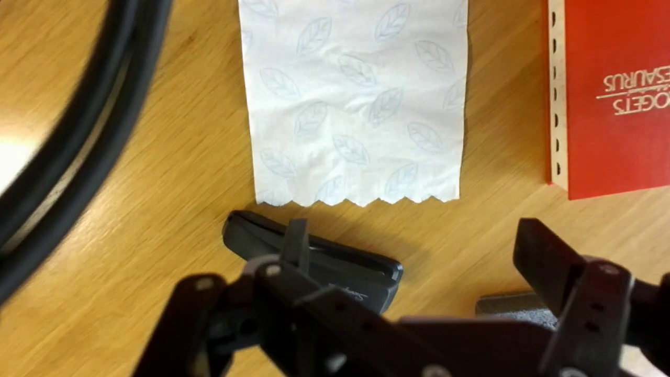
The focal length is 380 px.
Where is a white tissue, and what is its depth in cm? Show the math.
Location: (357, 62)
Endpoints: (247, 103), (464, 103)
Apparent size = 464 - 247 = 217 px
Physical size ≈ 19.3 cm
Distance = focal length * physical size / apparent size = 380 * 19.3 / 217 = 33.8 cm
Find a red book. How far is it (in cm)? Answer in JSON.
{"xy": [608, 53], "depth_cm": 29.7}
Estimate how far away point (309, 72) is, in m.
0.336
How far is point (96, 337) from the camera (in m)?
0.390
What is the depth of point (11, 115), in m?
0.333
